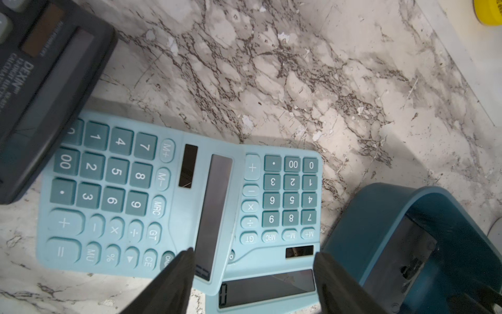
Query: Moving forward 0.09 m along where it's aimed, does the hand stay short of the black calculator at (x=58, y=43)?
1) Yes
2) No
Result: 2
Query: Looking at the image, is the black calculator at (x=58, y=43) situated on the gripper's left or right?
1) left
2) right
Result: 1
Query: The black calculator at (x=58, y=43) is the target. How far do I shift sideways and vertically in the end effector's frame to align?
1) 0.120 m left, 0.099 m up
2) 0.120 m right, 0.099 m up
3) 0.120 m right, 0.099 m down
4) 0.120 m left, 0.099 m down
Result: 1
